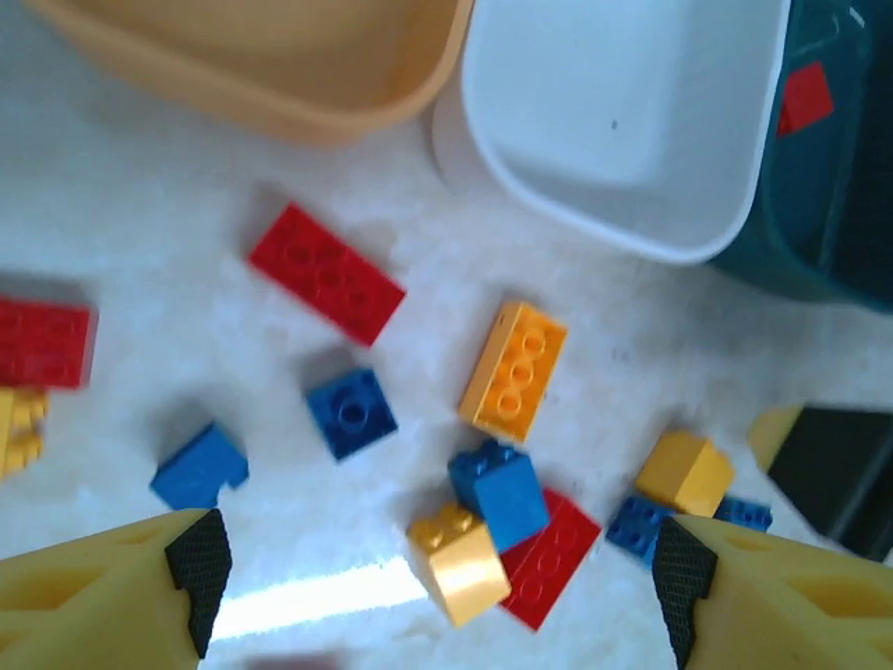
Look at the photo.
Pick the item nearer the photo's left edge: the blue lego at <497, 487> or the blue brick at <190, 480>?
the blue brick
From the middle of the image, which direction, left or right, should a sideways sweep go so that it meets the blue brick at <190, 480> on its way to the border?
left
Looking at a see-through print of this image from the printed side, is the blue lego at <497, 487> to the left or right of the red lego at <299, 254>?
right
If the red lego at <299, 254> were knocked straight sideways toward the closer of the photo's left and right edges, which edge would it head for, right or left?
left
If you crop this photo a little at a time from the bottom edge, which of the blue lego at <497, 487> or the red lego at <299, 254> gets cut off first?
the blue lego
